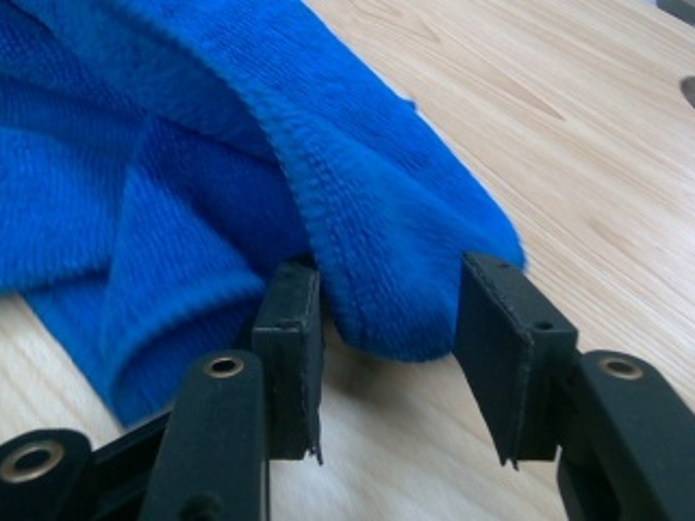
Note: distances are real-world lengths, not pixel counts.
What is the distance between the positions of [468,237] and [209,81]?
0.069m

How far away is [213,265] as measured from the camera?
0.338ft

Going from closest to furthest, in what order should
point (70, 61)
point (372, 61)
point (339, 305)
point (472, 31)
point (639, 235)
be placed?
point (339, 305), point (70, 61), point (639, 235), point (372, 61), point (472, 31)

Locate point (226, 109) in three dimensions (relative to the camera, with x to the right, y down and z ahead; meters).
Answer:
(-0.027, -0.034, 0.107)

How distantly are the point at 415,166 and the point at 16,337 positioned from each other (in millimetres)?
110

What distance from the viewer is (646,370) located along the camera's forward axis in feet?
0.218

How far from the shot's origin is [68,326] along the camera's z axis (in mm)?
111

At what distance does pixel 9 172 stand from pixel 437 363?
0.397ft

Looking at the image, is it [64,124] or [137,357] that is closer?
[137,357]

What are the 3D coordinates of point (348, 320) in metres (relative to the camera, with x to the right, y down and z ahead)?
(0.000, 0.012, 0.096)

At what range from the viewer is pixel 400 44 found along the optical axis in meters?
0.226

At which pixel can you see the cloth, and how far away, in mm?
(218, 131), 120 mm

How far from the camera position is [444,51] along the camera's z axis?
0.758 feet

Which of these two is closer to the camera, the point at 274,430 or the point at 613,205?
the point at 274,430

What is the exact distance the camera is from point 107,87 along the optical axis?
13.1 cm

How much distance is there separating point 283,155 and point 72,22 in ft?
0.246

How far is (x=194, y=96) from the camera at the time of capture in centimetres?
10.9

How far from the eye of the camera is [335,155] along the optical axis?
0.093 m
